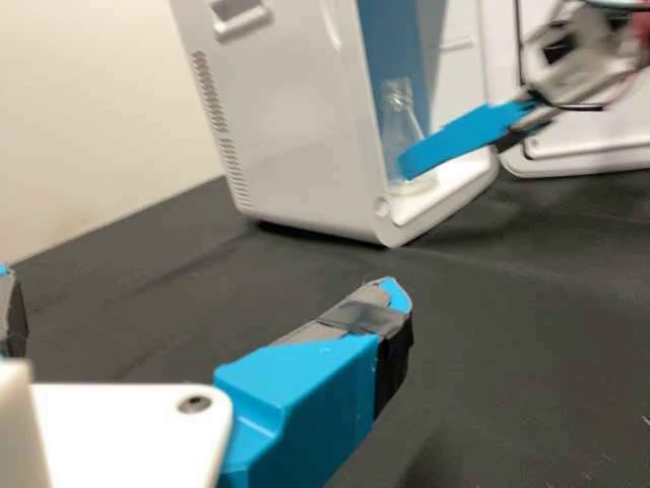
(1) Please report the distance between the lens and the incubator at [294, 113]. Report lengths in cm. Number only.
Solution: 48.1
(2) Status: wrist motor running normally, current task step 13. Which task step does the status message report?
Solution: The status message reports task step 13.
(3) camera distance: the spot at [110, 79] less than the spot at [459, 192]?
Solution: nope
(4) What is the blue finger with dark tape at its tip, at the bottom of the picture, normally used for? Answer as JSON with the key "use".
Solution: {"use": "gripping objects"}
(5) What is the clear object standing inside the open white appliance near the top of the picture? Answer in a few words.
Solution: A clear flask
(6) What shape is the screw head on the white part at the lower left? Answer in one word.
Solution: Round
